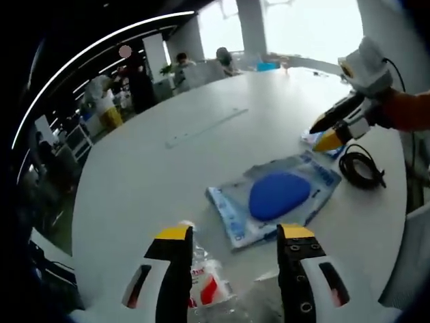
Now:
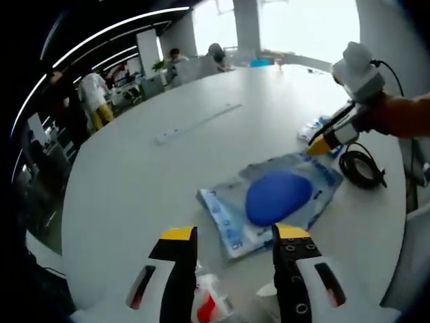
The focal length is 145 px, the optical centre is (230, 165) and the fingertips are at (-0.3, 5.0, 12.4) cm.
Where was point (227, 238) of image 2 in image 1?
[231, 230]
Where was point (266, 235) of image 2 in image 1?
[267, 228]
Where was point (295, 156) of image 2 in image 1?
[296, 158]
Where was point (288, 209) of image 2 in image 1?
[288, 206]
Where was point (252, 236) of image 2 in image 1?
[253, 229]
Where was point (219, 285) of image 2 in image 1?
[222, 271]
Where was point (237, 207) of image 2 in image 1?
[241, 203]
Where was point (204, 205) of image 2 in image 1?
[211, 201]
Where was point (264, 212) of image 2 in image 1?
[265, 208]
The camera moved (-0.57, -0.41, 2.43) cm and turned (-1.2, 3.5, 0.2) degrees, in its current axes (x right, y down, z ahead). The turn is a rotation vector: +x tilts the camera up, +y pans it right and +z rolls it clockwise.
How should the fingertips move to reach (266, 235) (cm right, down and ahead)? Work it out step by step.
In image 1: (267, 228)
Lens distortion: too large to triangulate
Estimated depth ≈ 16.4 cm
Right of the camera ≈ 4.5 cm
Down from the camera ≈ 8.7 cm
From the fingertips = (right, down, depth) - fingertips = (4.5, 8.7, 16.4) - (-0.3, 5.0, 12.4) = (4.8, 3.7, 4.0) cm
Is that point where the fingertips would close? no
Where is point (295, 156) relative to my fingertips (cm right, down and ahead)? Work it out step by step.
In image 1: (296, 158)
Lens distortion: small
Without the rotation = (296, 158) rotated by (1.2, -3.5, -0.2) degrees = (286, 155)
Disparity in x = 286 - 295 = -9 px, too small to triangulate
Estimated depth ≈ 24.9 cm
Right of the camera ≈ 11.9 cm
Down from the camera ≈ -1.7 cm
From the fingertips = (right, down, depth) - fingertips = (11.9, -1.7, 24.9) - (-0.3, 5.0, 12.4) = (12.2, -6.7, 12.5) cm
Is that point where the fingertips would close? no
